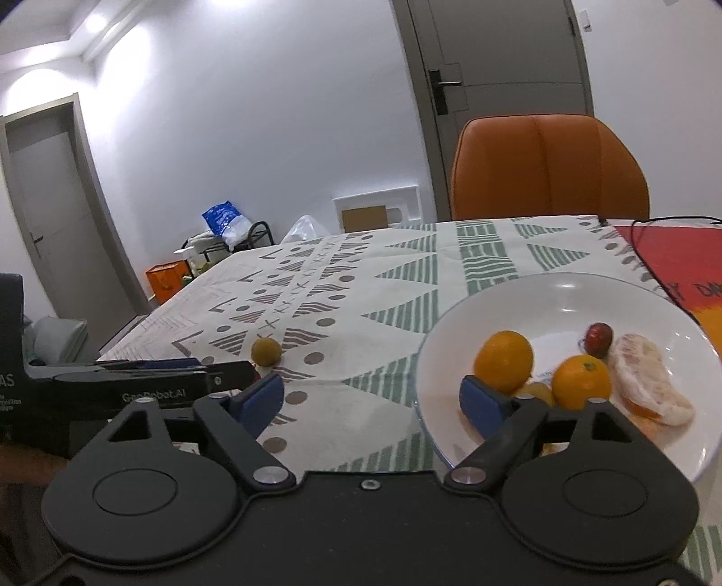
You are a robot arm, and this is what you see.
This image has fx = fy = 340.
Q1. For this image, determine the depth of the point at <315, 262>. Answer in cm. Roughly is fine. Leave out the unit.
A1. 49

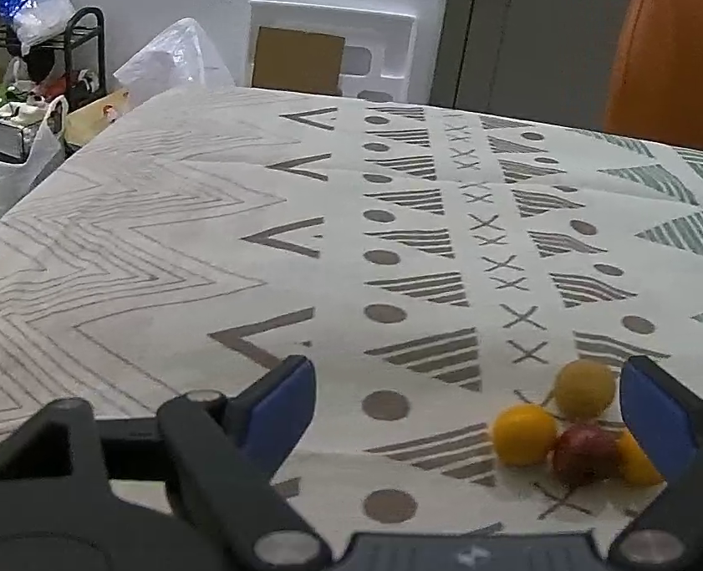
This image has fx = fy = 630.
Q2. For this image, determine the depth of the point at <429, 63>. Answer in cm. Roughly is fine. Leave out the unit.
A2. 162

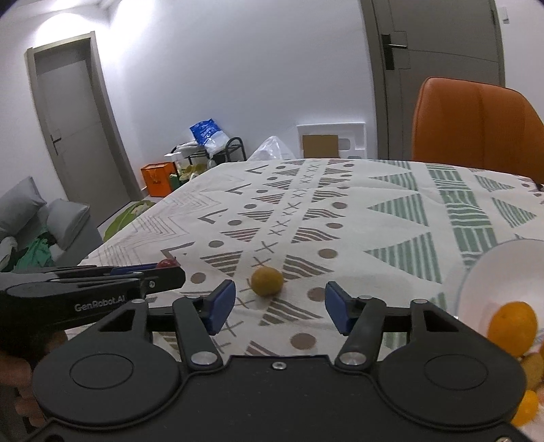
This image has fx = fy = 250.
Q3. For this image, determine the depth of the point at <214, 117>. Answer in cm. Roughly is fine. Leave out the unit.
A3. 185

